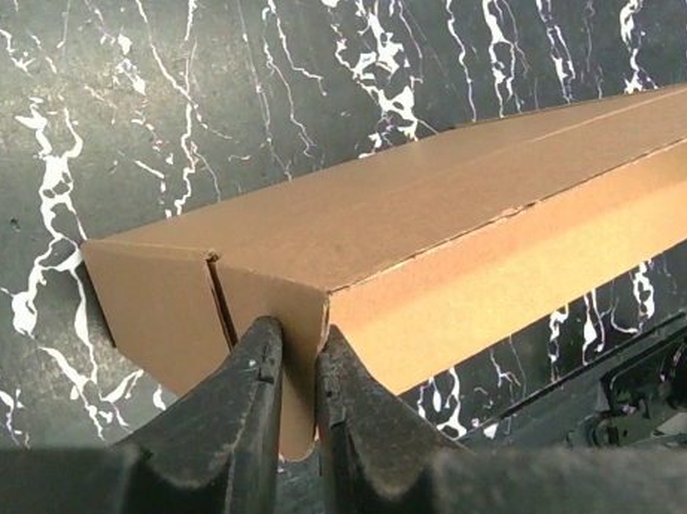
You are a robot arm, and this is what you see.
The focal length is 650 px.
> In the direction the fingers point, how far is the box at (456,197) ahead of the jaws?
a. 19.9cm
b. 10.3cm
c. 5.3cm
c
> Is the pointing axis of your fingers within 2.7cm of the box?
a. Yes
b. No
b
